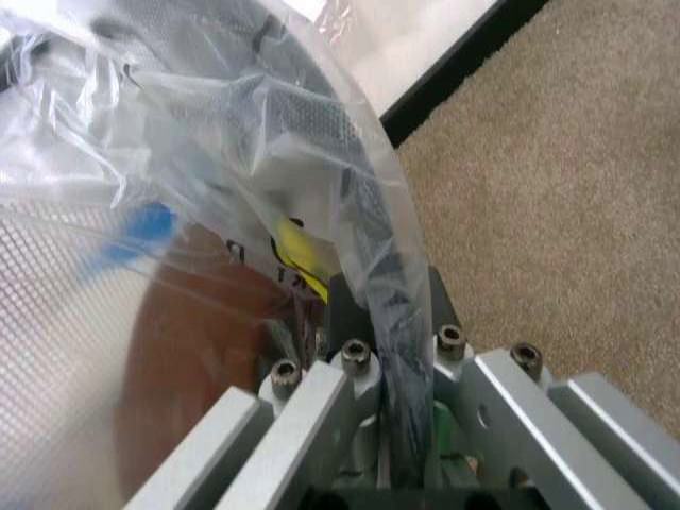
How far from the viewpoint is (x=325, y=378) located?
0.08m

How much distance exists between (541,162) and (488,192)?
0.205 ft

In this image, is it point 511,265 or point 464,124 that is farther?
point 464,124

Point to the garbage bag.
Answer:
(213, 159)

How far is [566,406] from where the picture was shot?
0.244ft

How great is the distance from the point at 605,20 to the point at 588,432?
0.50 metres

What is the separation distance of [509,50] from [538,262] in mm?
242

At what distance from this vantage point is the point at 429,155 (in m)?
0.48

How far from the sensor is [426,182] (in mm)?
474

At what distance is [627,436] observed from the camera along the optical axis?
0.06 meters

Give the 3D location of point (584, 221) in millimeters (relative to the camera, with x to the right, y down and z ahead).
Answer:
(259, -29, 355)

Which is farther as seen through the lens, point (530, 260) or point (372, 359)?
point (530, 260)

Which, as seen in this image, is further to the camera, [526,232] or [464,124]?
[464,124]

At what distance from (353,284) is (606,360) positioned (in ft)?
1.04

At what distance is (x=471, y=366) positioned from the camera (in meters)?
0.08

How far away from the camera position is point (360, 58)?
0.43 m

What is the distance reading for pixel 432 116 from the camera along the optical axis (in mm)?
501

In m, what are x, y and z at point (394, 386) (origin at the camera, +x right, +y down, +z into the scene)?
(0.016, 0.026, 0.093)
